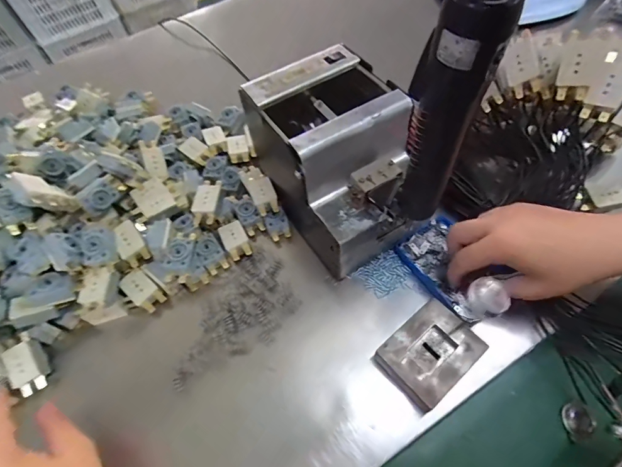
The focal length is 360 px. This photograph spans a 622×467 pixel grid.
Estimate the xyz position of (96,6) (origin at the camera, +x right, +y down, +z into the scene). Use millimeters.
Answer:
(-1078, -1140, 1837)

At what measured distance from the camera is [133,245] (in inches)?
15.42

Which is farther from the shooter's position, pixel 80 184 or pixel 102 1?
pixel 102 1

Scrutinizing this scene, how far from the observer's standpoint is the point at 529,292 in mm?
326

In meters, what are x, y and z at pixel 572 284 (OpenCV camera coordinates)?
(0.224, 0.043, 0.312)

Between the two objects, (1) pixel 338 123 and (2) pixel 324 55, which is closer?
(1) pixel 338 123

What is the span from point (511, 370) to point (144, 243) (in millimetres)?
395

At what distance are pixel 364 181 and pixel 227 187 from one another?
20.3 cm

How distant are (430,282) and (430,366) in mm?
90

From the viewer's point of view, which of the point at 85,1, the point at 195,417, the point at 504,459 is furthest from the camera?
the point at 85,1

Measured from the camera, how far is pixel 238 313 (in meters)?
0.38

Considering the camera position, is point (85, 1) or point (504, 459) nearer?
point (504, 459)

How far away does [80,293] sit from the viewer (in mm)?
366

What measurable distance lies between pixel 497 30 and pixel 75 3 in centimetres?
228.4

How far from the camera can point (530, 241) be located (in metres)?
0.31

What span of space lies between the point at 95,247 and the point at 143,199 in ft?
0.29

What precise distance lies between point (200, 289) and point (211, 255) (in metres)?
0.04

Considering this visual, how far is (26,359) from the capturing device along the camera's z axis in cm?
35.9

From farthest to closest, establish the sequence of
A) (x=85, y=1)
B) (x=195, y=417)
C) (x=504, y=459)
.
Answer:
1. (x=85, y=1)
2. (x=195, y=417)
3. (x=504, y=459)

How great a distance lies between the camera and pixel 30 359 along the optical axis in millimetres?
360

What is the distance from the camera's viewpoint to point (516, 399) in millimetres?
353

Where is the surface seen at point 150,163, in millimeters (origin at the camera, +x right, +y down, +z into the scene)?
(-208, -91, 473)

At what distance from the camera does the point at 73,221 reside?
417mm
